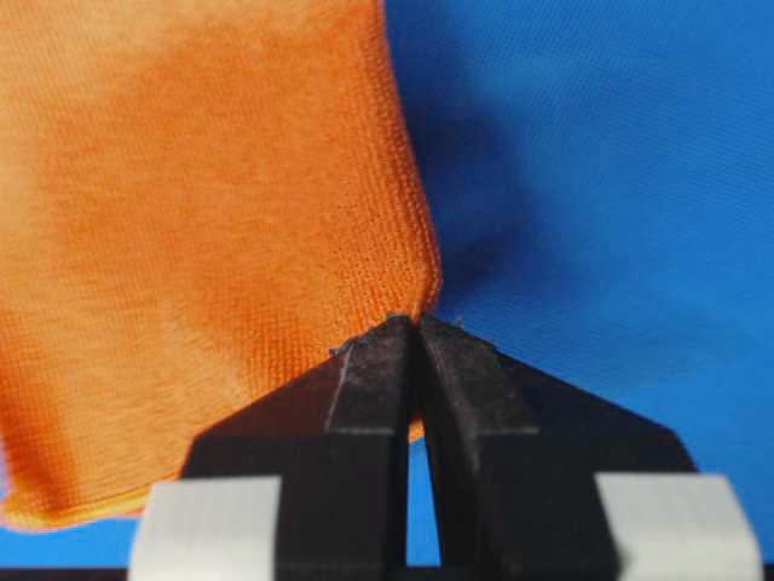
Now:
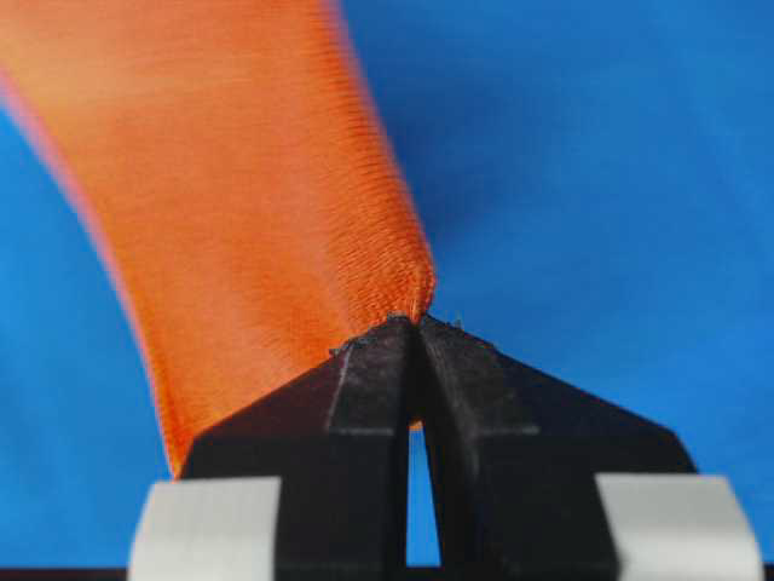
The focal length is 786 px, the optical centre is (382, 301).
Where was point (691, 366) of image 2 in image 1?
out of view
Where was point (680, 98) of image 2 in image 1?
out of view
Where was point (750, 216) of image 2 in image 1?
out of view
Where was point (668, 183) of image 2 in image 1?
out of view
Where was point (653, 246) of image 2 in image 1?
out of view
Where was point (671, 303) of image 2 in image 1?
out of view
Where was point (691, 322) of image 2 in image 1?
out of view
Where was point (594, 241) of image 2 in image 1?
out of view
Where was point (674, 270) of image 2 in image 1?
out of view
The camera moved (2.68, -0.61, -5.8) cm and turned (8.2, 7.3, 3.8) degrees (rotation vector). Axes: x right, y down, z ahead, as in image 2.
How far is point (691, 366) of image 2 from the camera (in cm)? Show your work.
Match in image 1: out of view, so can't triangulate
Depth ≈ 29.1 cm
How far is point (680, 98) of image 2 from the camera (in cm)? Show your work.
Match in image 1: out of view, so can't triangulate
Depth ≈ 30.0 cm
